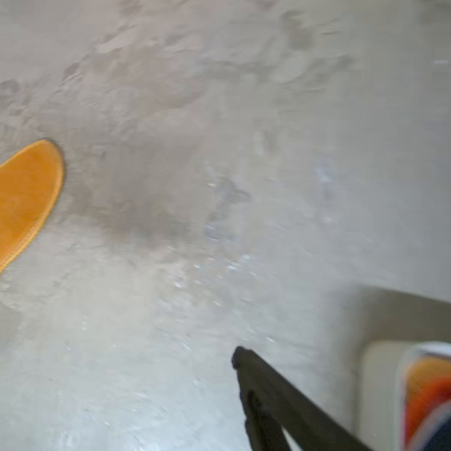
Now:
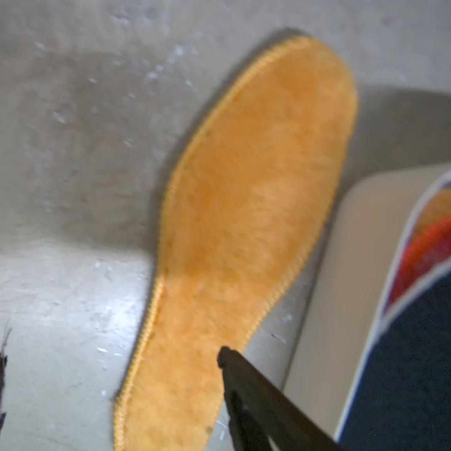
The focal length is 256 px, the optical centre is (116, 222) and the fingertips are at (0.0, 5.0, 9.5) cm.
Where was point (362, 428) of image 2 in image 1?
out of view
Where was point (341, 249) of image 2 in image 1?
[370, 394]
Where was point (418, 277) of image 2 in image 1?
[424, 419]
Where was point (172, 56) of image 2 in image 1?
[242, 259]
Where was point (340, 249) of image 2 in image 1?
[369, 394]
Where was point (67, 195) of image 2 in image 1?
[178, 331]
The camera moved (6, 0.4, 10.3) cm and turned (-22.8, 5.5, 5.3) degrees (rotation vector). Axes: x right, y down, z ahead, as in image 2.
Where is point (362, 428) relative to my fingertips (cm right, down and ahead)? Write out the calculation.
Same point in image 1: out of view, so can't triangulate
Depth ≈ 11.7 cm
Right of the camera ≈ 11.3 cm
Down from the camera ≈ 8.9 cm
Offset = (right, down, depth) - fingertips = (11.3, 8.9, 11.7) - (0.0, 5.0, 9.5) = (11.3, 3.9, 2.2) cm
Would the fingertips close on that exact spot? no
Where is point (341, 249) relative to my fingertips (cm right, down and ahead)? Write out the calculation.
Same point in image 1: (370, 394)
Lens distortion: small, but non-square pixels can throw off triangulation
Depth ≈ 12.9 cm
Right of the camera = (x - centre x) · depth / focal length = (341 - 116) · 12.9 / 256 = 11.3 cm
Down from the camera = (y - centre y) · depth / focal length = (249 - 222) · 12.9 / 256 = 1.4 cm
Offset = (right, down, depth) - fingertips = (11.3, 1.4, 12.9) - (0.0, 5.0, 9.5) = (11.3, -3.6, 3.4) cm
Would the fingertips close on that exact spot? no
